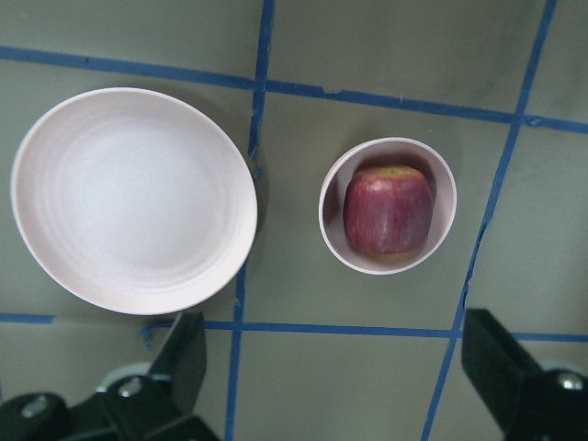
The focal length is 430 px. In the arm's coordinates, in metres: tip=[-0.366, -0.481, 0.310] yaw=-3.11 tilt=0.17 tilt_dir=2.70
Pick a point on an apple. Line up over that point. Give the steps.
Apple: pixel (389, 199)
Spot straight below the gripper: (279, 186)
Gap right in the picture ≈ 0.084 m
Gap up in the picture ≈ -0.002 m
Picture right, in the arm's axes = (cos(yaw), sin(yaw)) = (cos(-3.11), sin(-3.11)) = (-1.000, -0.032)
Picture up, in the arm's axes = (-sin(yaw), cos(yaw)) = (0.032, -1.000)
Move = gap right × picture right + gap up × picture up = 0.084 × (-1.000, -0.032) + (-0.002) × (0.032, -1.000) = (-0.084, -0.001) m
Goal = tip + move = (-0.366, -0.481) + (-0.084, -0.001) = (-0.450, -0.482) m
Length of the move = √((-0.084)² + (-0.001)²) = 0.084 m
Lined up already (within 0.02 m)? 0.084 ≥ 0.02, so no
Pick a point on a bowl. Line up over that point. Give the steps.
Bowl: pixel (387, 151)
Spot straight below the gripper: (279, 186)
Gap right in the picture ≈ 0.096 m
Gap up in the picture ≈ 0.032 m
Picture right, in the arm's axes = (cos(yaw), sin(yaw)) = (cos(-3.11), sin(-3.11)) = (-1.000, -0.032)
Picture up, in the arm's axes = (-sin(yaw), cos(yaw)) = (0.032, -1.000)
Move = gap right × picture right + gap up × picture up = 0.096 × (-1.000, -0.032) + 0.032 × (0.032, -1.000) = (-0.095, -0.035) m
Goal = tip + move = (-0.366, -0.481) + (-0.095, -0.035) = (-0.461, -0.516) m
Length of the move = √((-0.095)² + (-0.035)²) = 0.101 m
Lined up already (within 0.02 m)? 0.101 ≥ 0.02, so no
